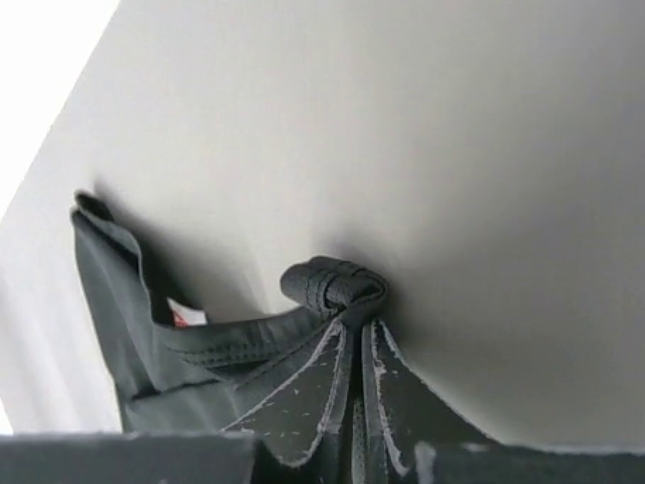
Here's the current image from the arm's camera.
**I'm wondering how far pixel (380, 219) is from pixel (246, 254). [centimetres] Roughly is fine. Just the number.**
7

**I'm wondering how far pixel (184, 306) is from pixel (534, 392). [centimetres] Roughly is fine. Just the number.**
16

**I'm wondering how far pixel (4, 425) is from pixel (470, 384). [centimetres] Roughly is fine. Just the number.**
91

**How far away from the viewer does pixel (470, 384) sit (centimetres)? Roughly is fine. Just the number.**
13

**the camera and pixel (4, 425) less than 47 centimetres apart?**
No

